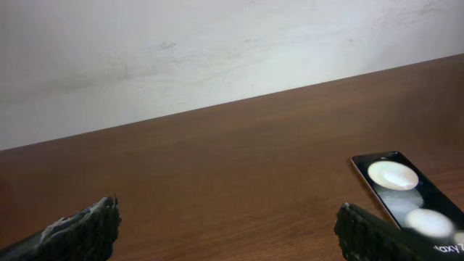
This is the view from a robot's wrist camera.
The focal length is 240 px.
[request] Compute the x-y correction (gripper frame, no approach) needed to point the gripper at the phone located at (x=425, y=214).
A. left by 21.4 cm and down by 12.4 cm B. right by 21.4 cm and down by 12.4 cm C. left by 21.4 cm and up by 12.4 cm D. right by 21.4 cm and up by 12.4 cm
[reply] B.
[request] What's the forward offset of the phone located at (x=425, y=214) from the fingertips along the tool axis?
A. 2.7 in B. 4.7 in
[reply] B.
